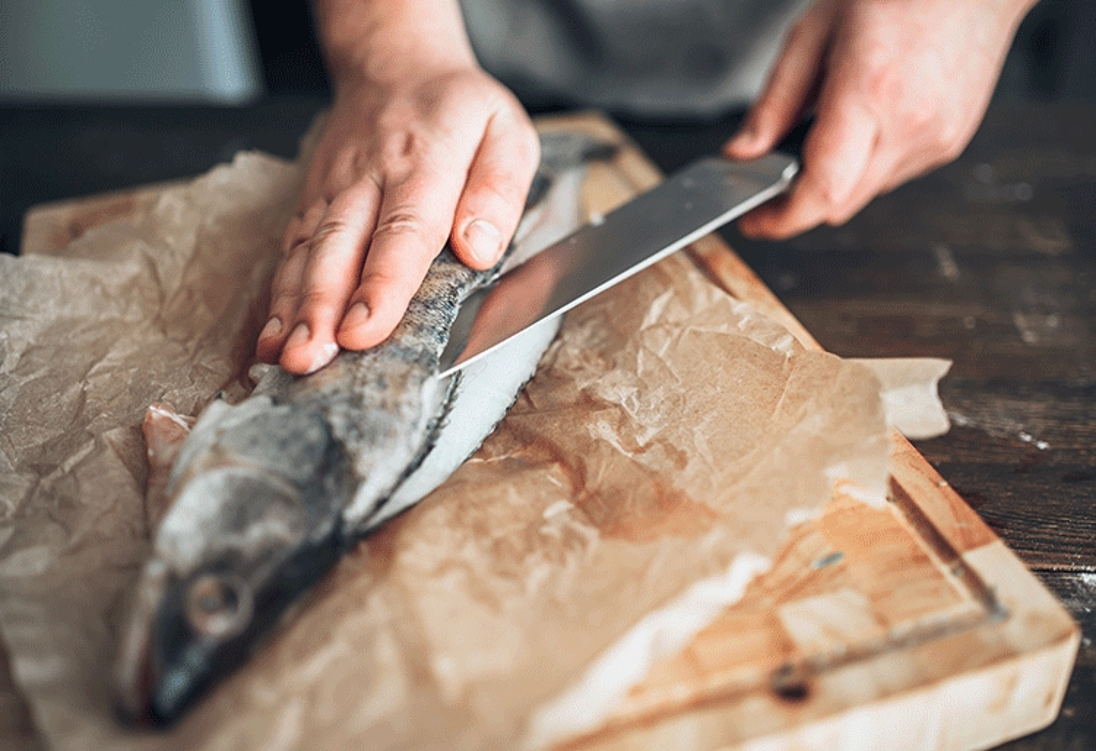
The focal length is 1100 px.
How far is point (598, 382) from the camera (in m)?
0.435
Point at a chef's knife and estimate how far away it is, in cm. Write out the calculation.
Pixel: (614, 249)
Edges: (442, 354), (786, 155)
Apparent size = sqrt((786 - 442)^2 + (354 - 155)^2) = 397 px
Actual size: about 17.0 cm
Depth = focal length * actual size / apparent size = 1100 * 17.0 / 397 = 47.1 cm
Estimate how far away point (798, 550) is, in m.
0.363
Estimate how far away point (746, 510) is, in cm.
35.7
